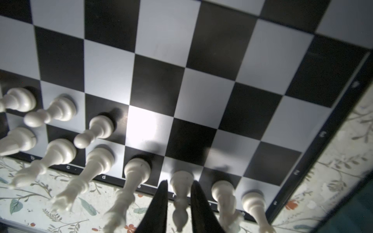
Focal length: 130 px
Could you work out the full three-part move from my fingertips to the white bishop at <182, 193>? [centimetres] Return JSON. Positive means right and up and forward.
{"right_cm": 0.2, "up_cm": 0.0, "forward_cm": -0.4}
